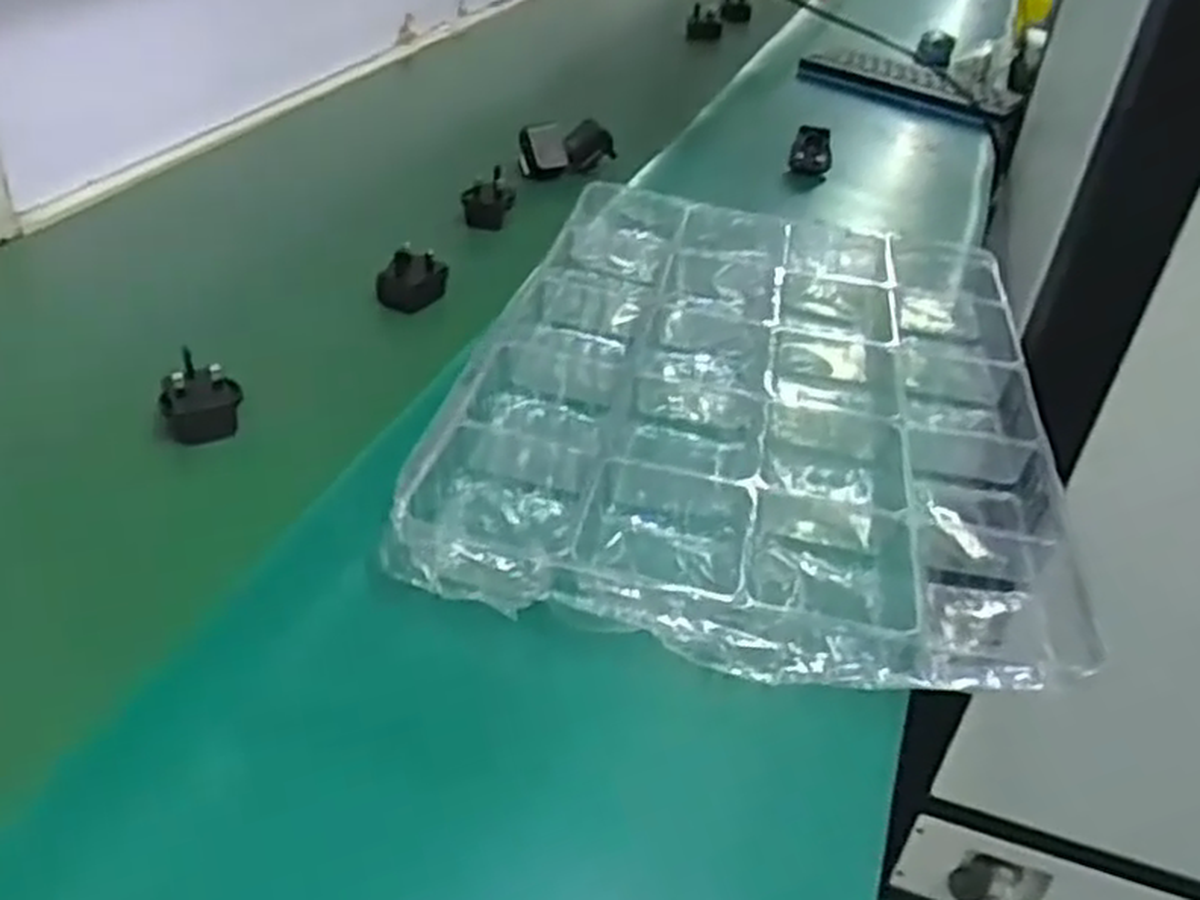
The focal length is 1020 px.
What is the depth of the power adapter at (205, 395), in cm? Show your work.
Edge pixels: (185, 345), (185, 445)
Actual size ≈ 6.2 cm
Size in the image = 445 - 345 = 100 px
Depth = focal length × actual size / size in the image = 1020 × 6.2 / 100 = 63.2 cm
